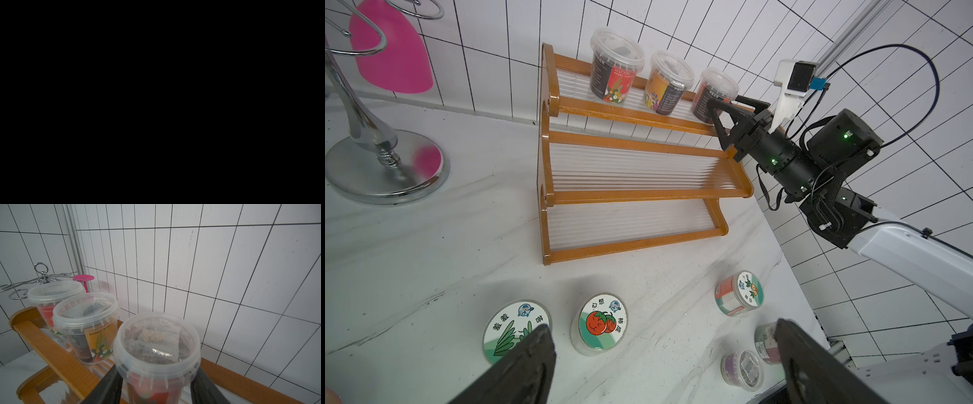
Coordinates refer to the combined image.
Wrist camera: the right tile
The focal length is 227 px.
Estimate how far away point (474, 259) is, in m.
0.393
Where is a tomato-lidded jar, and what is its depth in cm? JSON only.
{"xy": [601, 323], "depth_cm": 35.6}
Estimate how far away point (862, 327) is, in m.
0.654
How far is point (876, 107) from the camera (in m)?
0.637
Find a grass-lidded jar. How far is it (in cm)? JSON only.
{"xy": [515, 331], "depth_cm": 30.4}
